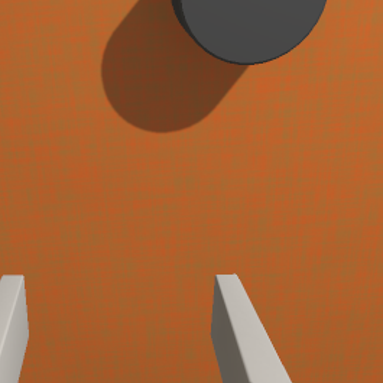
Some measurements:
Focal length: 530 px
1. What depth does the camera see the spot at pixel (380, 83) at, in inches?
Approx. 6.6 in.
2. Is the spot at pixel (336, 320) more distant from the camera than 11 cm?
Yes.
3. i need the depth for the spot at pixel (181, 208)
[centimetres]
Approx. 17.6 cm.
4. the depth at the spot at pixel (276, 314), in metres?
Approx. 0.199 m.
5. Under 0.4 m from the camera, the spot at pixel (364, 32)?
Yes.
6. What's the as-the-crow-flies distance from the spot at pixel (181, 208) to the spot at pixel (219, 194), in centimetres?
Approx. 1.3 cm.
